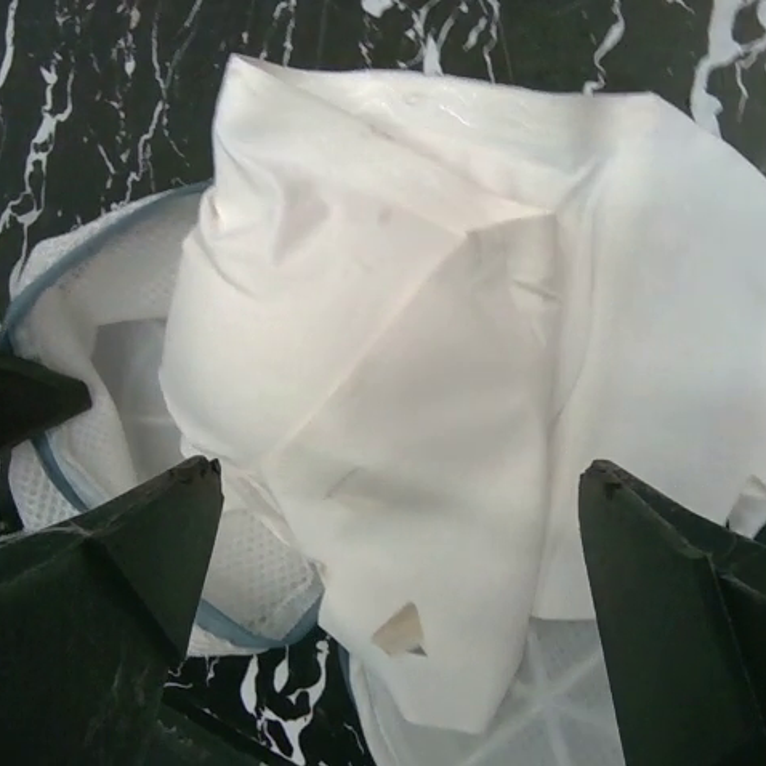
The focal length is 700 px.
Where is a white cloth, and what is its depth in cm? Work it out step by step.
Location: (508, 289)
Edge pixels: (413, 721), (562, 94)
Apparent span = √((562 − 413)² + (721 − 94)²) = 644 px
True span ≈ 20.2 cm
Distance from the camera = focal length × true span ÷ apparent span = 700 × 20.2 ÷ 644 = 22.0 cm
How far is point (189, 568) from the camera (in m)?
0.128
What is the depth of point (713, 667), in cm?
8.0
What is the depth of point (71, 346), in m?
0.266
